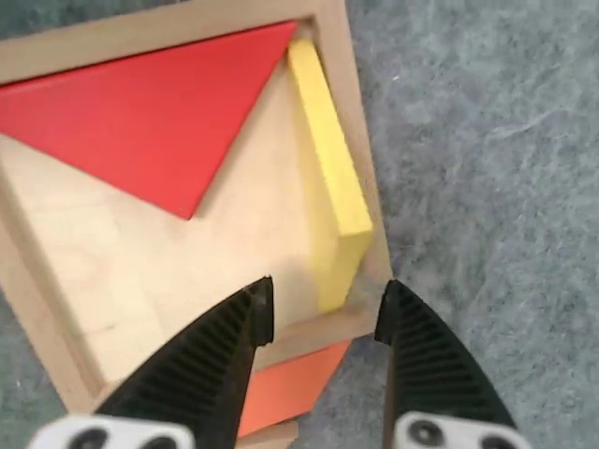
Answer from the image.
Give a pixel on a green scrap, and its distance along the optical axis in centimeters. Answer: green scrap not found
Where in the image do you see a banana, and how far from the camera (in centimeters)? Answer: not visible
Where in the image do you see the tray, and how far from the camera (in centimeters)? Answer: (42,310), 13.9 centimeters
